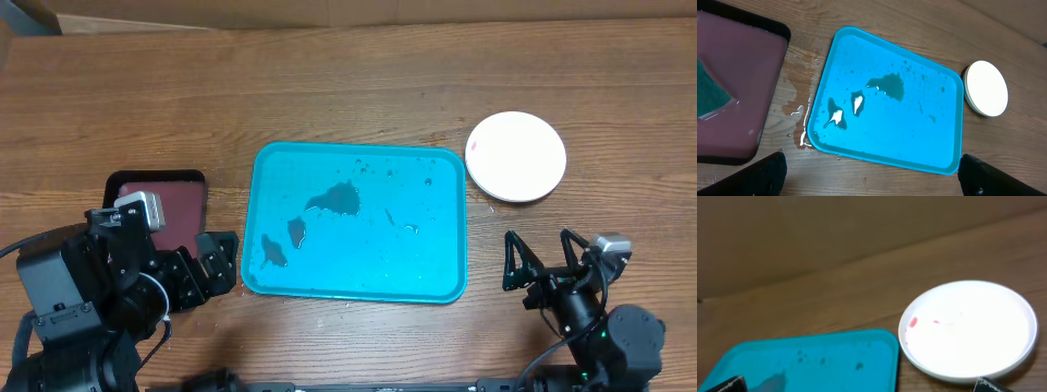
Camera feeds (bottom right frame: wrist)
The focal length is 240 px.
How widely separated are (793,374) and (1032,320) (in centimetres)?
37.6

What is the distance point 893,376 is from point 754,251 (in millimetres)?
583

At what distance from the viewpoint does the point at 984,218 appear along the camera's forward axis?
574 millimetres

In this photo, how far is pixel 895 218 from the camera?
1.931 feet

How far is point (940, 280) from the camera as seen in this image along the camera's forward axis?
0.480 meters

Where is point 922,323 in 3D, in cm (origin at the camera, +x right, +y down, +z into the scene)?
(8.2, 4.9, 38.8)

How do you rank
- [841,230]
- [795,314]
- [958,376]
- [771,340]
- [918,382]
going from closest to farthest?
[958,376]
[918,382]
[771,340]
[795,314]
[841,230]

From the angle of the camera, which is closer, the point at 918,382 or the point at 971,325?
the point at 918,382

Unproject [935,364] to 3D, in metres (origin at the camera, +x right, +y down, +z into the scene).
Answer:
(0.084, 0.094, 0.314)

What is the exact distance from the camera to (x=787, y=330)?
20.79 inches

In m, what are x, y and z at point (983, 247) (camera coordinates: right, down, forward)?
(0.237, -0.098, 0.517)

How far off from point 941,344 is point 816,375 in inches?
8.28

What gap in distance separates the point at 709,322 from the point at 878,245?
0.579 m

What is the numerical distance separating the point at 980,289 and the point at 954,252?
6.92 inches

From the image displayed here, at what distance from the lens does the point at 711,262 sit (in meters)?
0.746

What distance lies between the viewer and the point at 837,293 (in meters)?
0.579

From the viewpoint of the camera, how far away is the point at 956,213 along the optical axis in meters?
0.570

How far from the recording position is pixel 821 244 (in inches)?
25.88

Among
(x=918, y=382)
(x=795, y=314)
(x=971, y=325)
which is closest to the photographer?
(x=918, y=382)

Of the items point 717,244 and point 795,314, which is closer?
point 795,314

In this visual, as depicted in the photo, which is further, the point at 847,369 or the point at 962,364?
the point at 847,369

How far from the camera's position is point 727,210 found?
615 mm

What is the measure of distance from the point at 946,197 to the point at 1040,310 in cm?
32.2
